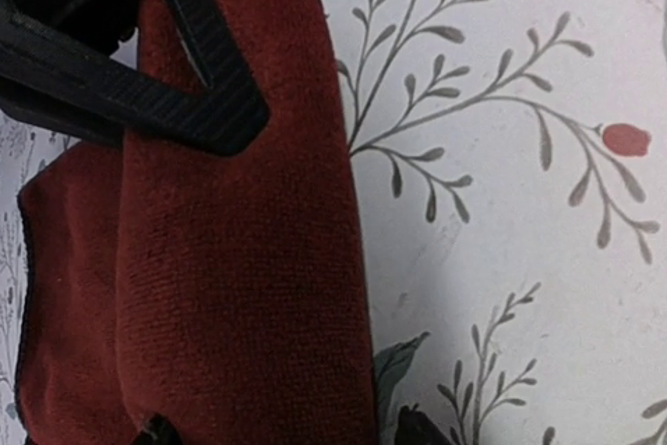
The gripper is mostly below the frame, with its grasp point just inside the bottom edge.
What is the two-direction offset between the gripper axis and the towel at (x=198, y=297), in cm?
Left: 1.8 cm / up: 3.0 cm.
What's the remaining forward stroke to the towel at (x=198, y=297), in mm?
10 mm.
